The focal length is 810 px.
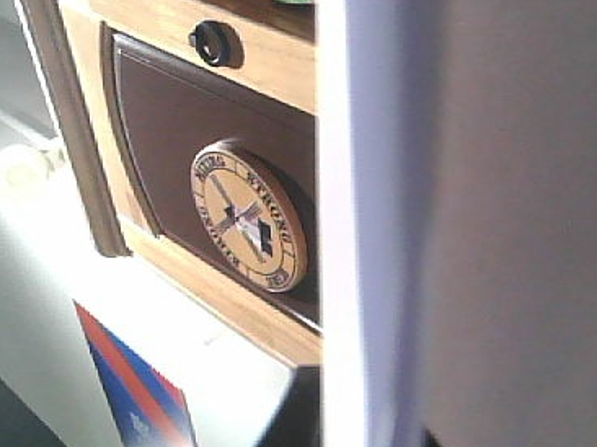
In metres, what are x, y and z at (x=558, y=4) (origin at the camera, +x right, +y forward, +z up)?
(0.118, 0.361, 0.099)

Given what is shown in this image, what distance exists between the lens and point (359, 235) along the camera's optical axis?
101 millimetres

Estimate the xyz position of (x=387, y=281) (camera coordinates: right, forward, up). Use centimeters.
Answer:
(1.1, 10.3, -0.7)

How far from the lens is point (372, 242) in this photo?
0.438 feet

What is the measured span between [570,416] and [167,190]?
59.2cm

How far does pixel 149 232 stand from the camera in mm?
1032

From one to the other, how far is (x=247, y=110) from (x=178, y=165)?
183 mm

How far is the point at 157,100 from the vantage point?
85.6cm

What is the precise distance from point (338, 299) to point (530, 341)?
0.383 m

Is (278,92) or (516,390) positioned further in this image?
(278,92)

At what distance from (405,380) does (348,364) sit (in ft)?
0.036

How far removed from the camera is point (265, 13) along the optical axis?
664 millimetres

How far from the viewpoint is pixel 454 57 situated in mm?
405

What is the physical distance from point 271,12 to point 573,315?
1.191 feet

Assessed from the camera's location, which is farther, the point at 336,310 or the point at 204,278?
the point at 204,278

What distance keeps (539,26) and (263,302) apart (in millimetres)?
550

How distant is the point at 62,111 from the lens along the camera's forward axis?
3.375ft

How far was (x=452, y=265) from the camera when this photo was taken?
0.462m

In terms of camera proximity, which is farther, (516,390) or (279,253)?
(279,253)

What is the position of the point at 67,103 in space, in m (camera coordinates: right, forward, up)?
(-0.285, 1.021, 0.149)

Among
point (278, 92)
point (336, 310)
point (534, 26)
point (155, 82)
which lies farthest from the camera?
point (155, 82)

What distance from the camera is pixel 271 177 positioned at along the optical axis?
754 millimetres

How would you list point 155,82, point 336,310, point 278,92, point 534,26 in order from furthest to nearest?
1. point 155,82
2. point 278,92
3. point 534,26
4. point 336,310
